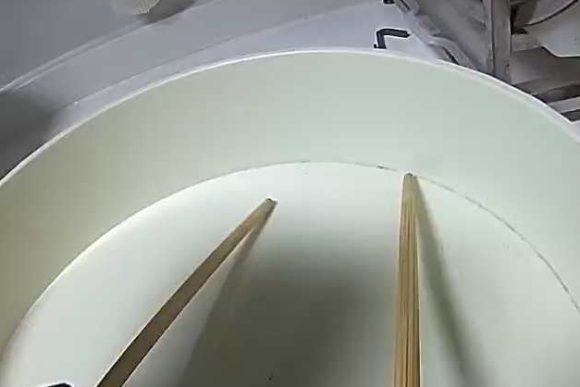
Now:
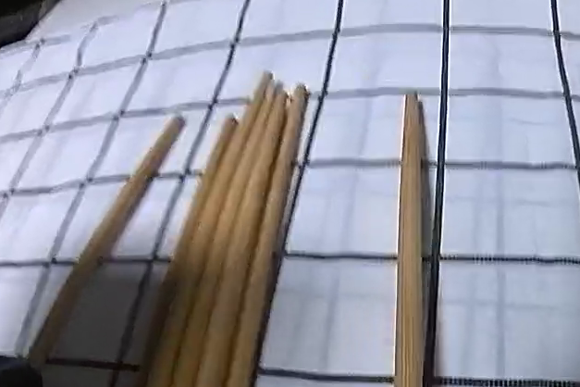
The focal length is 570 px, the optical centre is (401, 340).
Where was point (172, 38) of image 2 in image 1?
out of view
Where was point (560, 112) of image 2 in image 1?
out of view
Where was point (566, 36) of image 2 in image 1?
out of view
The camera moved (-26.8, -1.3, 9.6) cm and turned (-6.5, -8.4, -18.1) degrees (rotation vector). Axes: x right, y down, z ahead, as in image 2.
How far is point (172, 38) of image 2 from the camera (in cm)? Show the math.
In image 1: out of view, so can't triangulate
Estimated depth ≈ 22.8 cm
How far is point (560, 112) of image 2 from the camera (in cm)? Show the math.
In image 1: out of view, so can't triangulate
Estimated depth ≈ 19.0 cm
